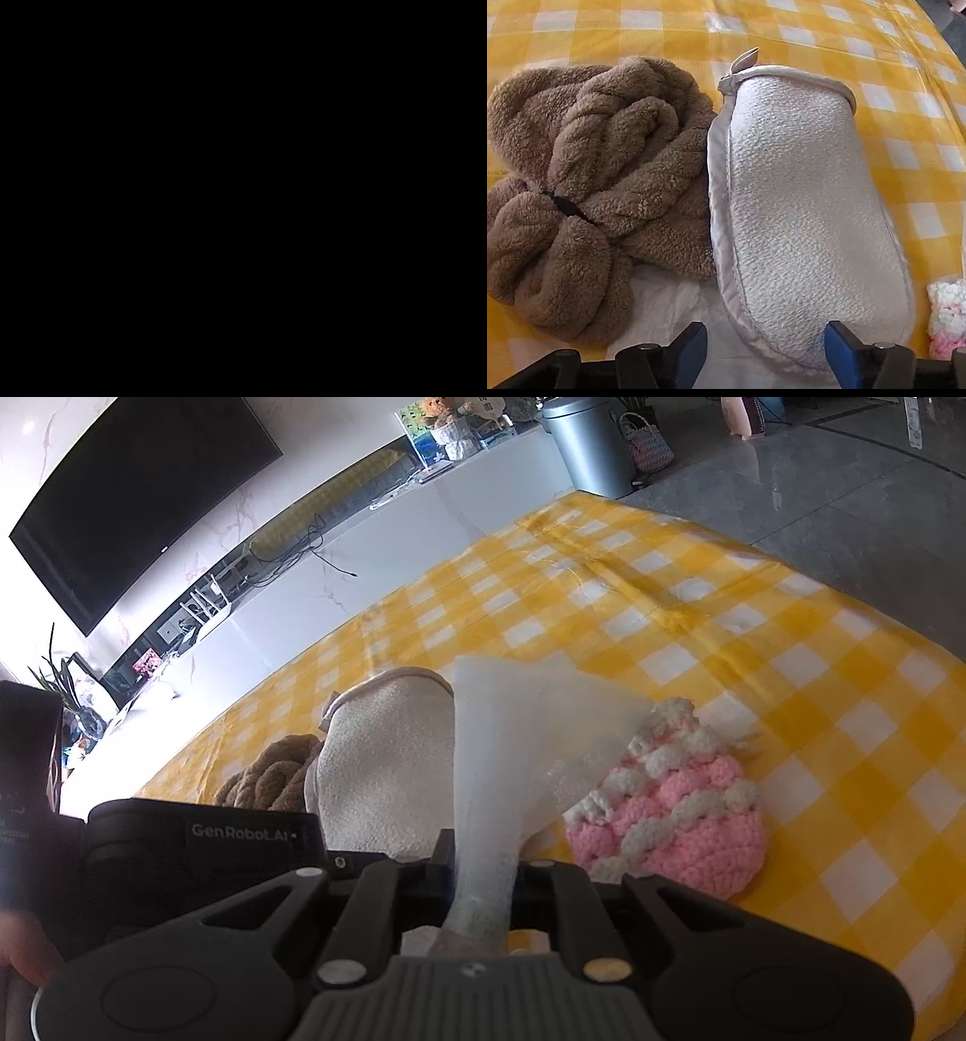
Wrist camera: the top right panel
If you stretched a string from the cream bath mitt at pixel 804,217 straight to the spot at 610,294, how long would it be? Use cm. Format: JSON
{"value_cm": 8.4}

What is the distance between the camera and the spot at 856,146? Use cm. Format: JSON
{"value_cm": 18.7}

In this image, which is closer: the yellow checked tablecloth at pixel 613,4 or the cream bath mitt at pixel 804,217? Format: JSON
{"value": "cream bath mitt"}

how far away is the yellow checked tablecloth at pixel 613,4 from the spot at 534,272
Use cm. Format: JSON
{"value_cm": 20.7}

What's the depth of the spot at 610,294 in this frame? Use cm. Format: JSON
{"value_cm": 13.5}

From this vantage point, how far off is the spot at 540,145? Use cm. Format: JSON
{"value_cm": 13.5}

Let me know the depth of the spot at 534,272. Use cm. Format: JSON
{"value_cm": 12.4}

